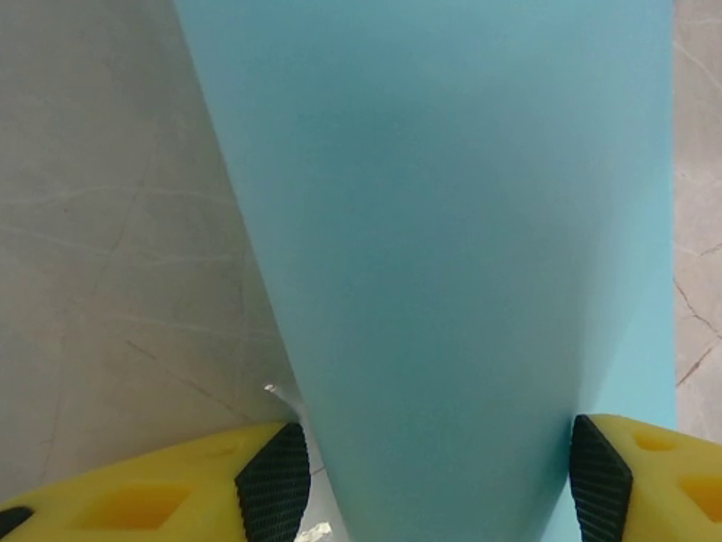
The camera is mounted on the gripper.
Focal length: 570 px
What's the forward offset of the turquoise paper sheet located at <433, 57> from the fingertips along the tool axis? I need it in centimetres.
1.7 centimeters

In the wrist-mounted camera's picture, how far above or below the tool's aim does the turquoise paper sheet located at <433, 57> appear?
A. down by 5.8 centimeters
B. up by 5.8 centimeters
B

